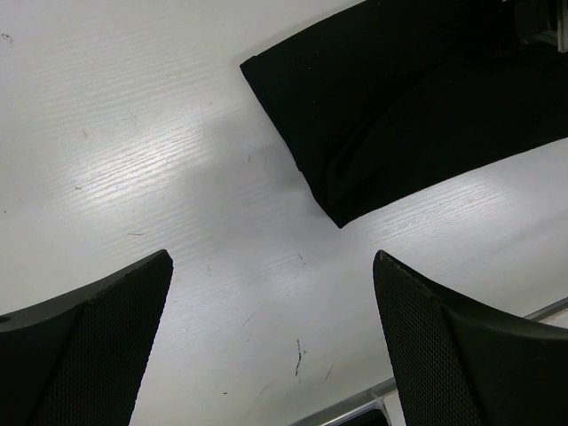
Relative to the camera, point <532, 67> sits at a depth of 0.32m.
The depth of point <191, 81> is 0.28m.
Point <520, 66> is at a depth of 0.32m.
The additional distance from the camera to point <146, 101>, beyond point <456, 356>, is 0.20m.
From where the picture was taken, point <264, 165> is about 0.30m away.
